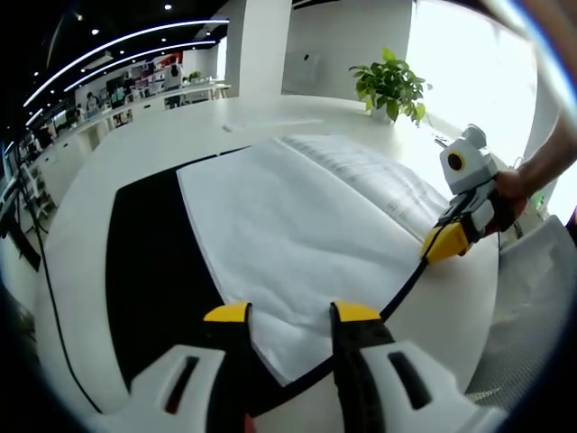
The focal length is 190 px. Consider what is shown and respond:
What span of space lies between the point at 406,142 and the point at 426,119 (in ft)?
6.306

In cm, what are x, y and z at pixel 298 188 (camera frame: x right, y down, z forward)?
(0.9, -3.3, 22.5)

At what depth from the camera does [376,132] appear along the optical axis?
52.9cm

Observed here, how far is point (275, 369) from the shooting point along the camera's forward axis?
0.294ft

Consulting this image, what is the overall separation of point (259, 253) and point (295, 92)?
144.56 inches

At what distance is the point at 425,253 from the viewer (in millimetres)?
152

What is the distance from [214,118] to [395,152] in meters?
0.516

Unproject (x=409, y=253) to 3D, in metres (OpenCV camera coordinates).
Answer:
(0.120, 0.037, 0.163)

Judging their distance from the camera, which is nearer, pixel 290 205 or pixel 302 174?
pixel 290 205

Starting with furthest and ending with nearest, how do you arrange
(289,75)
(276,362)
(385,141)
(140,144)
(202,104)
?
(289,75) > (202,104) > (385,141) > (140,144) > (276,362)

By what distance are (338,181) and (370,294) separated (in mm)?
151

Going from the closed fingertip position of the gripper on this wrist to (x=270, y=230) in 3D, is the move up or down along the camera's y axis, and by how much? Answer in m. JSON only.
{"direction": "up", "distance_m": 0.045}

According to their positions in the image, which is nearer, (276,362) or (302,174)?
(276,362)

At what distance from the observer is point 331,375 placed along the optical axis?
0.291ft

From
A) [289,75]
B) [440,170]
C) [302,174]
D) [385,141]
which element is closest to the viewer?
[302,174]

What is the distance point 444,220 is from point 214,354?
0.743 feet

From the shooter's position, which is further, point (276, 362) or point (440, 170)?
point (440, 170)

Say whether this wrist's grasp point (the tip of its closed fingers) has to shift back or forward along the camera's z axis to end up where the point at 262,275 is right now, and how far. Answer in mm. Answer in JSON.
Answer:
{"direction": "forward", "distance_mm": 25}

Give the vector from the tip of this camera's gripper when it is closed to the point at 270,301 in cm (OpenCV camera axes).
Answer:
(-1.8, 0.2, 1.0)

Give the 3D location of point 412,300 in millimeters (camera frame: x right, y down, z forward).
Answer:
(108, 75, 131)

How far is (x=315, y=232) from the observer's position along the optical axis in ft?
0.581

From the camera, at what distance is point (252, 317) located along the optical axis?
0.115 meters

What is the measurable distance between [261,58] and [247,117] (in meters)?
2.516

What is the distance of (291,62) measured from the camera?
2.642m

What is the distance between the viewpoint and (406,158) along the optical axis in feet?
1.276

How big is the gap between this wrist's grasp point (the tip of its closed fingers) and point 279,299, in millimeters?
17

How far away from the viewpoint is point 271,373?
8.7 centimetres
